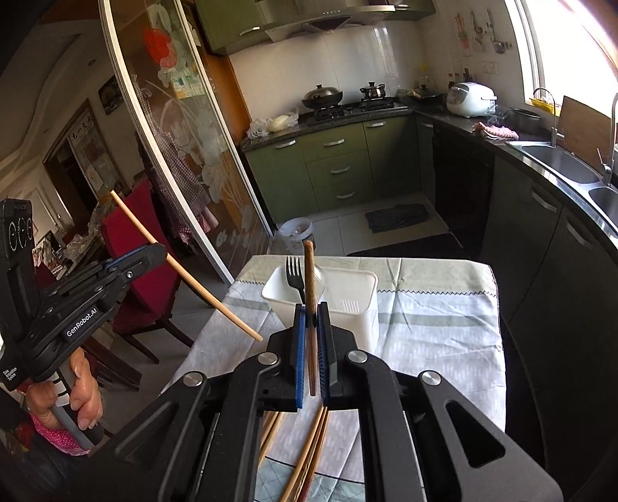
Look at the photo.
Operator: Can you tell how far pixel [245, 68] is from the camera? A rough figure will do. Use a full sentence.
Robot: The camera's distance to pixel [245, 68] comes out to 1.53 m.
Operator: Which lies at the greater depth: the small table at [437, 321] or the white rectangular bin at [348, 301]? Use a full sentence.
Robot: Depth comparison of the small table at [437, 321] and the white rectangular bin at [348, 301]: the farther is the small table.
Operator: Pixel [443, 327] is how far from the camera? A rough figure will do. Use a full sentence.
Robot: Pixel [443, 327] is at a depth of 0.34 m.
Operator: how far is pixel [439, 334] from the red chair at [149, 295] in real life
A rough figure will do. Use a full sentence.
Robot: The distance from the red chair at [149, 295] to pixel [439, 334] is 1.16 m.
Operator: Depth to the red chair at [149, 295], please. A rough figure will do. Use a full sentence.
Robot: The range from the camera to the red chair at [149, 295] is 0.96 m.
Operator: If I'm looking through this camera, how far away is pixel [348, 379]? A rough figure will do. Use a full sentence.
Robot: From the lens, pixel [348, 379] is about 0.07 m away.
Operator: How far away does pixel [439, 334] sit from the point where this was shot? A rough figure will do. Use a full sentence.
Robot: Along the camera's viewing axis, pixel [439, 334] is 0.34 m out.
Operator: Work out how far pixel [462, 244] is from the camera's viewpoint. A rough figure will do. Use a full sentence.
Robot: Measured from the camera, pixel [462, 244] is 1.24 m away.
